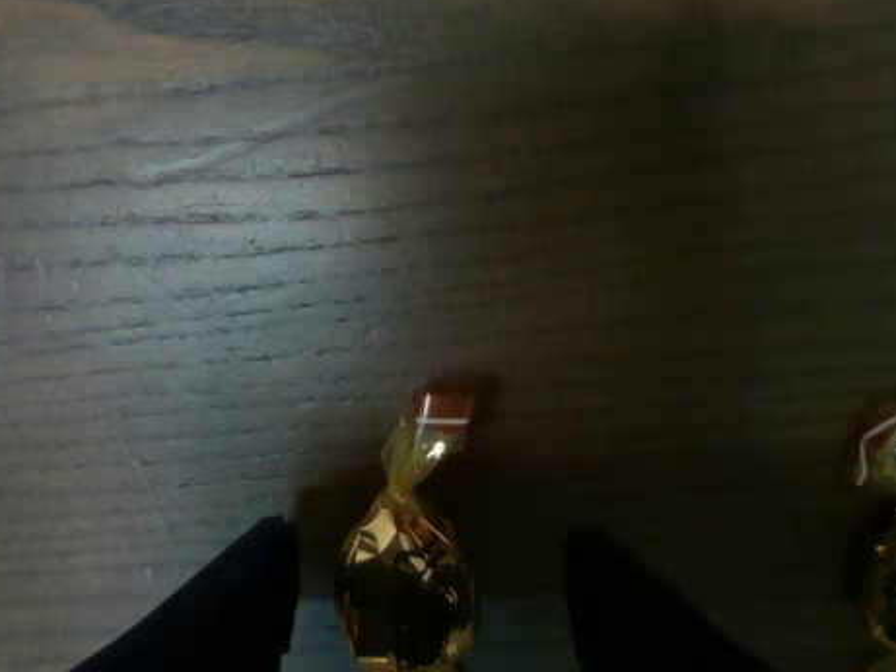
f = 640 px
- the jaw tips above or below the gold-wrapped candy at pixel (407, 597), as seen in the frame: above
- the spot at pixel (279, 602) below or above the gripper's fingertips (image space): below
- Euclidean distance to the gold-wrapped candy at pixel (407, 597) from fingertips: 2 centimeters
